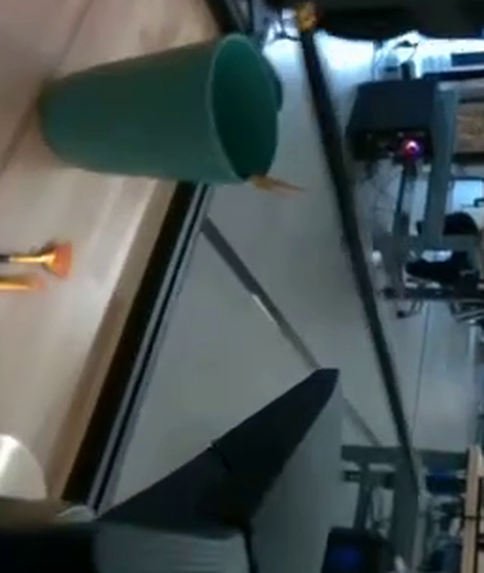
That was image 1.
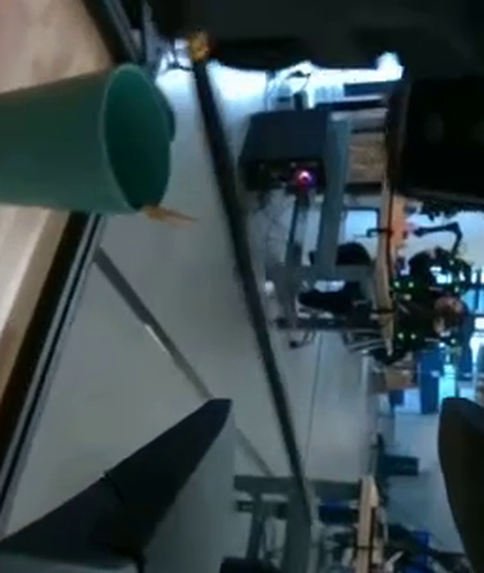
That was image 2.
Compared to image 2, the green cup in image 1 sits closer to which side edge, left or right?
right
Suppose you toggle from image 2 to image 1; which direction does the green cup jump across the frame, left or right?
right
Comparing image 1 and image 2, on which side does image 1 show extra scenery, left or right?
left
